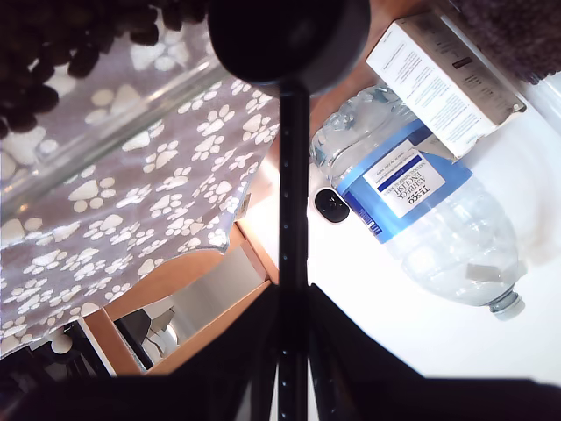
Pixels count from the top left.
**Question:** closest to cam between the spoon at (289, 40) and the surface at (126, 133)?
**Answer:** The spoon at (289, 40), it seems.

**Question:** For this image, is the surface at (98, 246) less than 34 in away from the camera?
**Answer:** Yes

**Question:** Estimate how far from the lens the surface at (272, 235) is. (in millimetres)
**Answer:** About 730 mm from the camera.

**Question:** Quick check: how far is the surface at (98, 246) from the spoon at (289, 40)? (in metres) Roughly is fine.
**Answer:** Around 0.30 m, point to point.

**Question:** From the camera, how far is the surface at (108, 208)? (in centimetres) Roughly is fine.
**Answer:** It's 30 cm away.

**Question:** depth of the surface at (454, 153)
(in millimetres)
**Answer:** About 408 mm from the camera.

